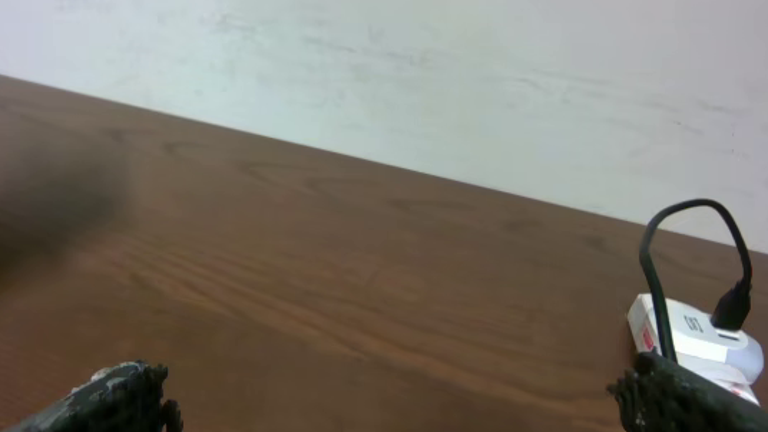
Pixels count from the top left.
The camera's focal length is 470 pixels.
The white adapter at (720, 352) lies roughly 31.3 cm from the fingertips.
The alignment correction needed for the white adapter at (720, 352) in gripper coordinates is 22.4 cm to the right and 12.9 cm down.
